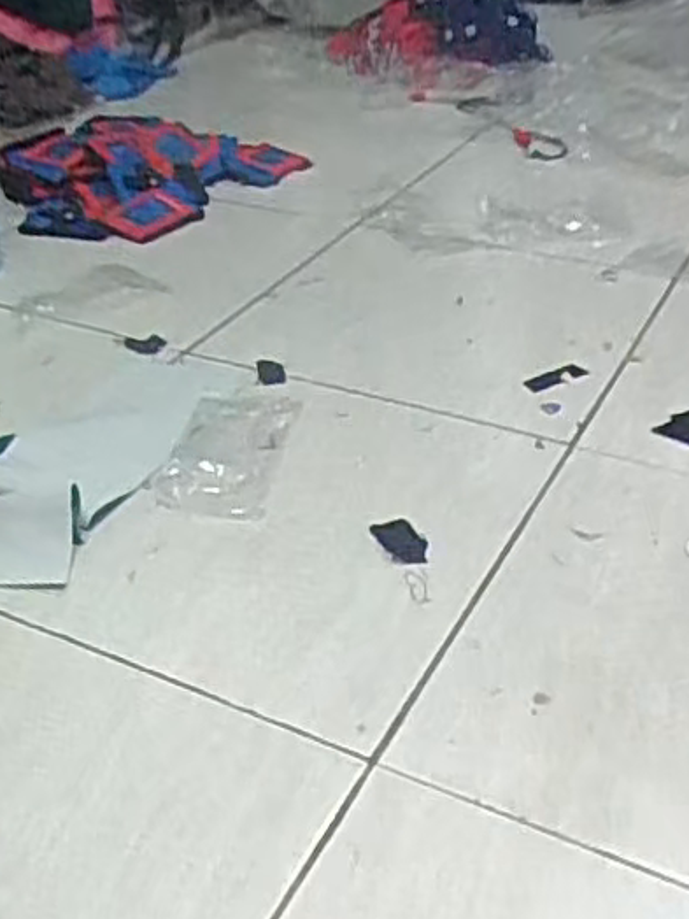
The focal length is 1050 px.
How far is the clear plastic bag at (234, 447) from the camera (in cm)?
88.9
